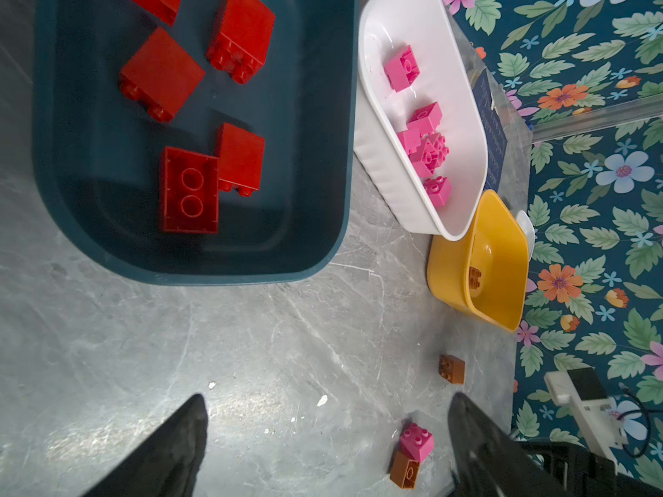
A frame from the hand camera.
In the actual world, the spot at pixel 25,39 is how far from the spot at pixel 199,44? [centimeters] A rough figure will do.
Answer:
9cm
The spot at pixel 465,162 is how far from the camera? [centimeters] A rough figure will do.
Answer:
38cm
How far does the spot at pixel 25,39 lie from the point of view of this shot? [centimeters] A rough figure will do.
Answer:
15cm
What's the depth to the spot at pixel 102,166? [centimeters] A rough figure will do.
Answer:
17cm
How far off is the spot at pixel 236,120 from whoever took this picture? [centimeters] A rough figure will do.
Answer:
21cm
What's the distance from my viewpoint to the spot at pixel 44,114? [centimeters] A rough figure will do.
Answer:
10cm
